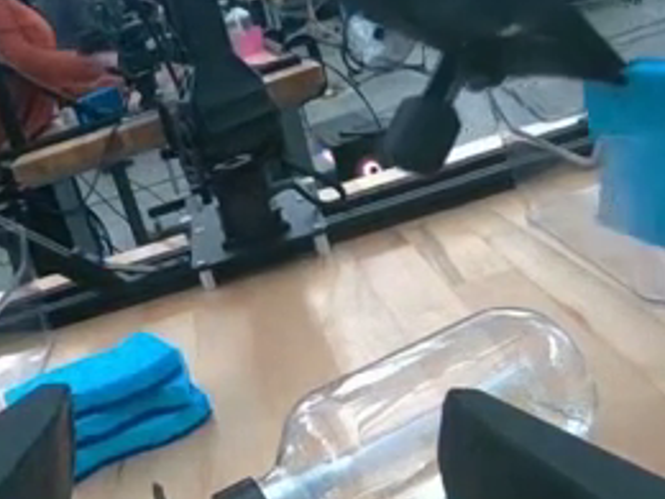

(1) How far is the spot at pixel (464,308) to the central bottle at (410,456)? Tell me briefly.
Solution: That's roughly 239 millimetres.
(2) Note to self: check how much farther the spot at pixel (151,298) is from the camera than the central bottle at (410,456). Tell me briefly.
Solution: About 422 millimetres.
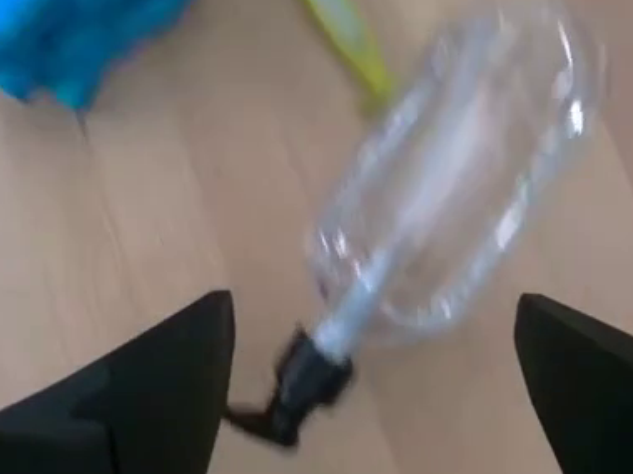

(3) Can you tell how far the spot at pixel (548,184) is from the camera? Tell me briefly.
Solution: Around 245 millimetres.
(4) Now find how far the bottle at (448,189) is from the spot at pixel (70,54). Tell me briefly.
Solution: The distance is about 181 millimetres.
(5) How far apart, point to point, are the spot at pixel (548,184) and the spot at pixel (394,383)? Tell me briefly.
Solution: roughly 115 millimetres
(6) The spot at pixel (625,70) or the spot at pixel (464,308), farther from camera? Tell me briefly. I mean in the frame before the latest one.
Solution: That's the spot at pixel (464,308).
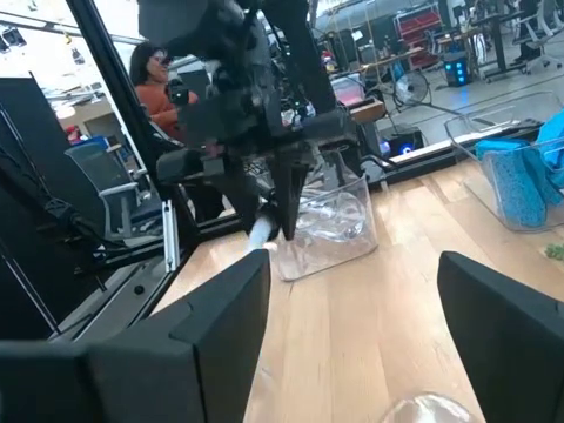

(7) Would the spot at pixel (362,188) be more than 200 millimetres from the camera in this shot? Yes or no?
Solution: Yes.
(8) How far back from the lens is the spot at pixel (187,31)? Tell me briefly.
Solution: It's 278 millimetres away.
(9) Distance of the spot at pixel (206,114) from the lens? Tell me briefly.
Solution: Estimated at 301 millimetres.
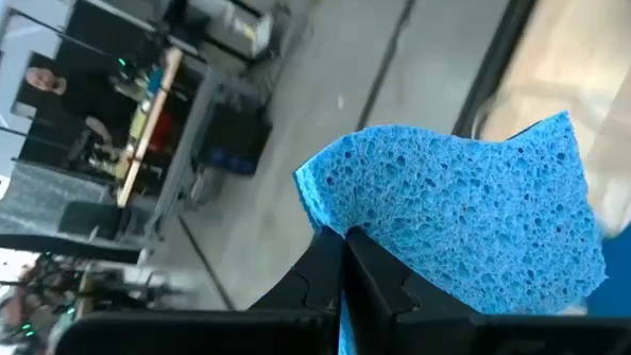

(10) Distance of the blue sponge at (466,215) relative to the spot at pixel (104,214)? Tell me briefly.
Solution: 4246 millimetres or so.
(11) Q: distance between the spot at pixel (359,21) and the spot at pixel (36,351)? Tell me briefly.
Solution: 4080 millimetres
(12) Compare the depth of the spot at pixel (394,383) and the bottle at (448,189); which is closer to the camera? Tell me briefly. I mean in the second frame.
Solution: Should be the bottle at (448,189).
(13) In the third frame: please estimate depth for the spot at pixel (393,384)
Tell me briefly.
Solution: Roughly 293 millimetres.
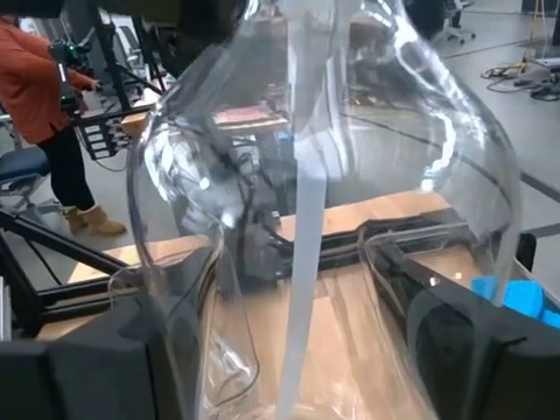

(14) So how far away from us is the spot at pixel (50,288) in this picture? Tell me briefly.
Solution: I'd say 687 millimetres.
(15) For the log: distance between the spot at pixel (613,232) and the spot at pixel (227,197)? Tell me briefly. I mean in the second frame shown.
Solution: That's roughly 181 millimetres.
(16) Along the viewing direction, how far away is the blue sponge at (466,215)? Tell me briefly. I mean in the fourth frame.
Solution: Roughly 120 millimetres from the viewpoint.
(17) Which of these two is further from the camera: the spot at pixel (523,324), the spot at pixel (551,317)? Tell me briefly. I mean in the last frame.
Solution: The spot at pixel (551,317) is further away.
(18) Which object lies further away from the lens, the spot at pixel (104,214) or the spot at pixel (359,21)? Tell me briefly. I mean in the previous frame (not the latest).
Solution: The spot at pixel (104,214), by depth.
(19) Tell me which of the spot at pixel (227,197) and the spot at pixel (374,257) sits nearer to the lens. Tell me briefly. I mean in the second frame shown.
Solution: The spot at pixel (374,257) is closest.
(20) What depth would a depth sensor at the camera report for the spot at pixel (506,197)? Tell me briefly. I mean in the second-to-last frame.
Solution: It's about 125 millimetres away.
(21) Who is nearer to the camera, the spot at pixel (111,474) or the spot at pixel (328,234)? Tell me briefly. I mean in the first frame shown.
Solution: The spot at pixel (111,474), by the look of it.
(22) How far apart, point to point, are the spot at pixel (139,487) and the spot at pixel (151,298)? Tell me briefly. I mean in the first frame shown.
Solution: Estimated: 340 millimetres.
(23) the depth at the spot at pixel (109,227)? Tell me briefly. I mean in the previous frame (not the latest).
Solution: Estimated at 3693 millimetres.
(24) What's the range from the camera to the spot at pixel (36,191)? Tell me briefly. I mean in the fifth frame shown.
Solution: Roughly 3170 millimetres from the viewpoint.
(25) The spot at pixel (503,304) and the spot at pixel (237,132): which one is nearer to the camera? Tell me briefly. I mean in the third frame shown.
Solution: The nearer one is the spot at pixel (503,304).
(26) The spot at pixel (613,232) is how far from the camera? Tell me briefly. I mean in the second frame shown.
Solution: 237 millimetres from the camera.
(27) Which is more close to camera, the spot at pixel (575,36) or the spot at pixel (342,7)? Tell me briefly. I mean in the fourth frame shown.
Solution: Closer: the spot at pixel (575,36)
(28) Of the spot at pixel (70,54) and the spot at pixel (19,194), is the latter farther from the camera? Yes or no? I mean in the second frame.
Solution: Yes.
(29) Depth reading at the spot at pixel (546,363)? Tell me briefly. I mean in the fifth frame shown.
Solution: 54 millimetres or so.
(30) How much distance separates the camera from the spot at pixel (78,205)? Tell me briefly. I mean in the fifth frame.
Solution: The camera is 2512 millimetres from the spot at pixel (78,205).
